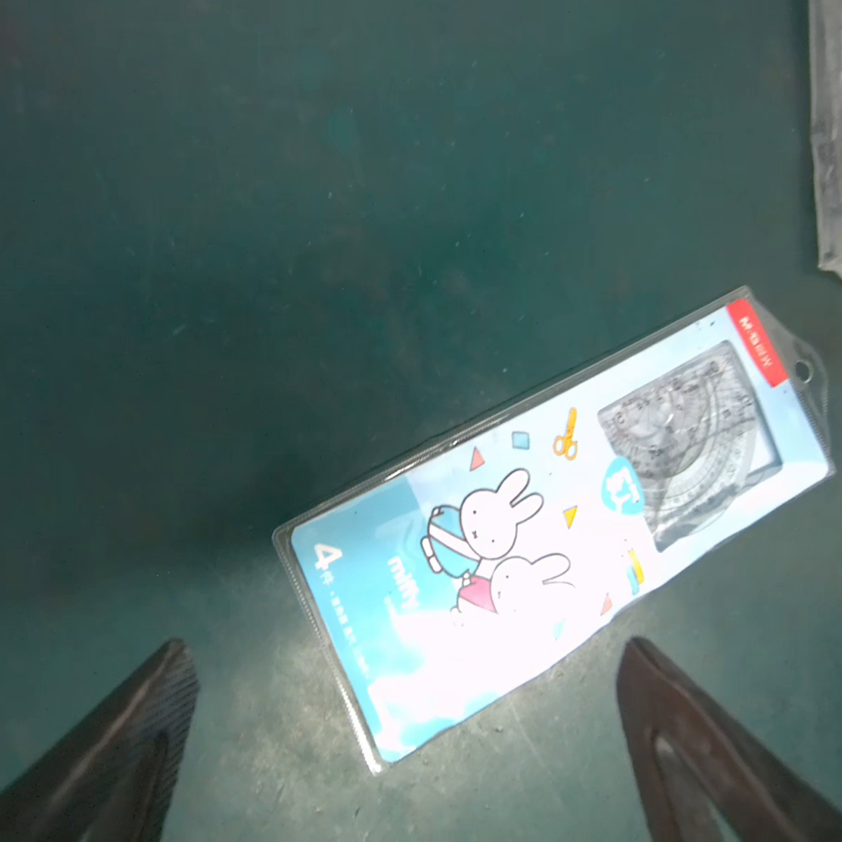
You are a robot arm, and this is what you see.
Hey, how wide's the ruler set pouch? In cm, please. Just the number.

9

How far away does the ruler set pouch sit from the point where this was shot? In cm, please. Just the number.

17

